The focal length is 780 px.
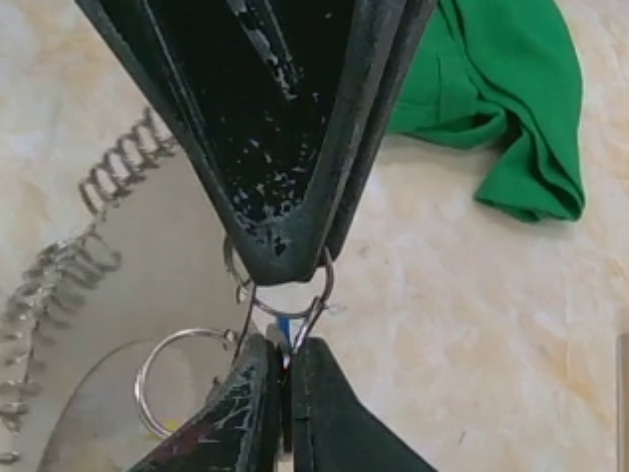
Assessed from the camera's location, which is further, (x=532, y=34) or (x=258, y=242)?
(x=532, y=34)

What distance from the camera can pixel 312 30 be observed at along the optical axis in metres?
0.115

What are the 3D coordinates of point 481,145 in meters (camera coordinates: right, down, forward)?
(0.103, -0.055, 0.480)

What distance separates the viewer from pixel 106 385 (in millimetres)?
314

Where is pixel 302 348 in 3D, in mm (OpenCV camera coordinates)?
(-2, 19, 133)

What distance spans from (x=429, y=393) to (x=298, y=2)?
0.303 metres

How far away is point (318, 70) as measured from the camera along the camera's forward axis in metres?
0.118

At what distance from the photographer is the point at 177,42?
0.126 meters

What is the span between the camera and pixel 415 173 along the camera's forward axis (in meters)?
0.444

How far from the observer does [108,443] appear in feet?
1.005

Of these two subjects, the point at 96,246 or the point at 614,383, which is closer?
the point at 96,246

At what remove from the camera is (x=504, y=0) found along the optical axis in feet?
1.487

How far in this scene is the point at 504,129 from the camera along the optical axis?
464mm

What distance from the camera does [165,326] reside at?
336 millimetres

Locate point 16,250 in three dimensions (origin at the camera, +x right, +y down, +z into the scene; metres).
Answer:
(-0.122, 0.006, 0.319)

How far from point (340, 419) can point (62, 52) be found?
0.312 metres

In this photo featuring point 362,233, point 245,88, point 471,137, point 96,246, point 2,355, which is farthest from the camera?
point 471,137

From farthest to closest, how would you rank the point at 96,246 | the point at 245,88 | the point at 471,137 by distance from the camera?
the point at 471,137, the point at 96,246, the point at 245,88

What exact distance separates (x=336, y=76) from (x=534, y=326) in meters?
0.356

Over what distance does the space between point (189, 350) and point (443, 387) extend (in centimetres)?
13.6

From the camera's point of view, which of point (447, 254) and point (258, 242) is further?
point (447, 254)

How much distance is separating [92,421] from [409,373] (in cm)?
15.9

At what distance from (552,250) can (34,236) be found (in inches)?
11.91
